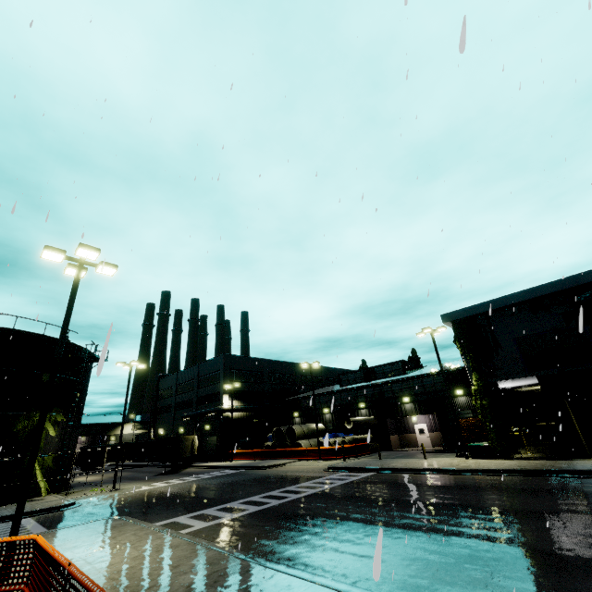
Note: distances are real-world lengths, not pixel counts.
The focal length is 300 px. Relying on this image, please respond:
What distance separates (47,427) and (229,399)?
961 inches

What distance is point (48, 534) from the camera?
39.3 feet

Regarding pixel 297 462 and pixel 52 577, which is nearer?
pixel 52 577

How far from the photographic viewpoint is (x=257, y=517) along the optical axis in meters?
12.6

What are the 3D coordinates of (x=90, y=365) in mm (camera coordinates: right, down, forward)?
(-21337, 7240, 30688)

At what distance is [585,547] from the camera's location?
735 cm

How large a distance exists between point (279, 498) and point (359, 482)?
533cm

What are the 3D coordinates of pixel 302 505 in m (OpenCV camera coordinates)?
(0.33, 9.86, 13.93)

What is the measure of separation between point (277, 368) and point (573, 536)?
1885 inches

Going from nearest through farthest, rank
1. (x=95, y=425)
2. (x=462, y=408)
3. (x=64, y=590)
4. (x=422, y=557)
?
(x=64, y=590) < (x=422, y=557) < (x=462, y=408) < (x=95, y=425)

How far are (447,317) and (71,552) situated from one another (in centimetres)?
2526

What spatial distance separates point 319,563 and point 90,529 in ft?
33.8

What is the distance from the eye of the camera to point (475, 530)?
356 inches

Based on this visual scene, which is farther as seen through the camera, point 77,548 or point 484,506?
point 484,506

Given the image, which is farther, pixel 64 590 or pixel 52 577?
pixel 52 577

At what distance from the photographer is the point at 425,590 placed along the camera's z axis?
612 centimetres

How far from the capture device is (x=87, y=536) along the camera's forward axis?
1110 centimetres

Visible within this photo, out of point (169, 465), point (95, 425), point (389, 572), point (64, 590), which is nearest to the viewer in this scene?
point (64, 590)

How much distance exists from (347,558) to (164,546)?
5.77 meters

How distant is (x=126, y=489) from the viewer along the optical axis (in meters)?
23.3

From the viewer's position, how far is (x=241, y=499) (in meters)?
16.6

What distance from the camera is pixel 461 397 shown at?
30984 millimetres

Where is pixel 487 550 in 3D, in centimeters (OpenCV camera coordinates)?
(493, 658, 764)
